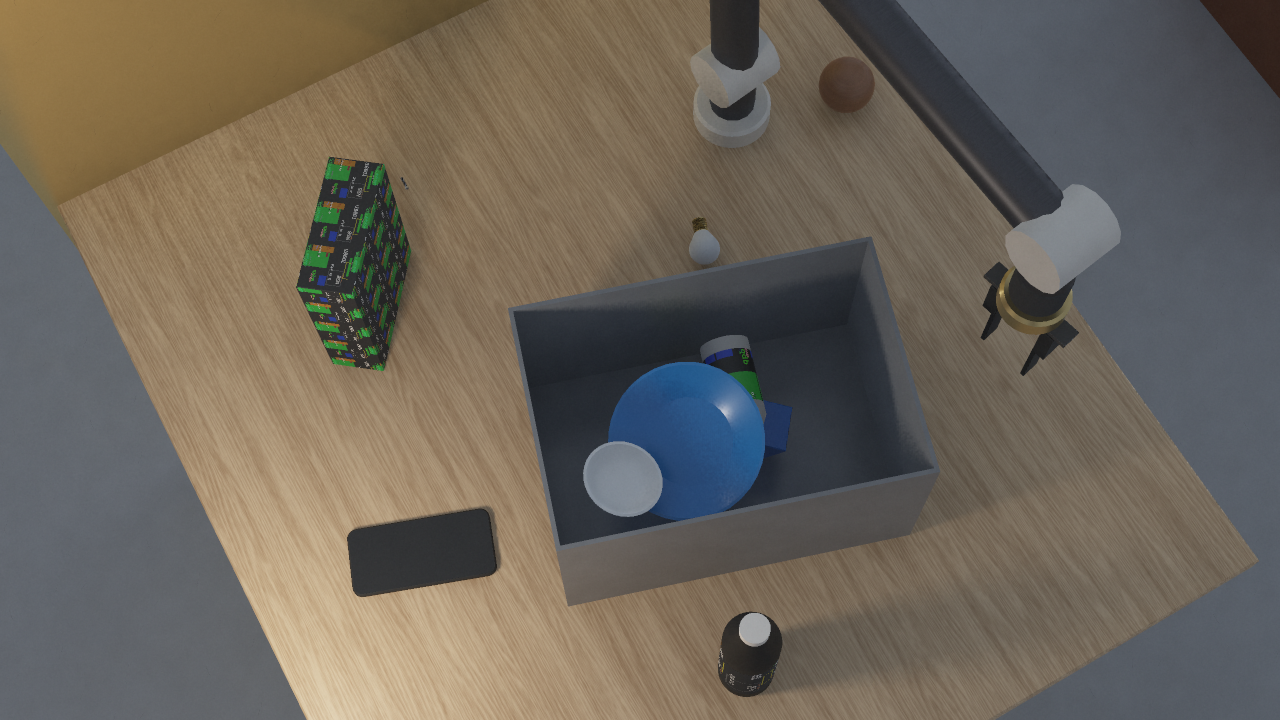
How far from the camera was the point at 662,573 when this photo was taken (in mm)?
1788

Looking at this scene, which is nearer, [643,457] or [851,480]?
[643,457]

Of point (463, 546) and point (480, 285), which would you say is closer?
point (463, 546)

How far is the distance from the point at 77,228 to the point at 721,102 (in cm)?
77.2

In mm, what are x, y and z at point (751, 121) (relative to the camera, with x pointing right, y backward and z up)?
(132, -2013, 282)

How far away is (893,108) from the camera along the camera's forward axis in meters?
2.058

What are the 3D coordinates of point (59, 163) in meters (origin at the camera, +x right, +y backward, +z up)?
(-0.666, -1.955, 0.225)

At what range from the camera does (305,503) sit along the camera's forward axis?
1.880 meters

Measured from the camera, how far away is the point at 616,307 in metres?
1.769

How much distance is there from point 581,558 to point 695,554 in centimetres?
13.7

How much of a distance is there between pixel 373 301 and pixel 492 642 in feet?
1.271

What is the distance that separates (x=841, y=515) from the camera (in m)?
1.726

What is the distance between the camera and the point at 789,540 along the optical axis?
1.773 m

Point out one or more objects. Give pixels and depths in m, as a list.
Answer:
- bulb [703, 243]: 1.953 m
- bottle [749, 653]: 1.653 m

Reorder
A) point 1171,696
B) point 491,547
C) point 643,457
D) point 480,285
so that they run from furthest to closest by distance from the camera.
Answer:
1. point 1171,696
2. point 480,285
3. point 491,547
4. point 643,457

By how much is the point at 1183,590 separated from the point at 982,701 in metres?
0.254

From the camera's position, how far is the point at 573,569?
1.701 meters

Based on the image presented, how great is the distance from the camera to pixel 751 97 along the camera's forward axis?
198.4cm
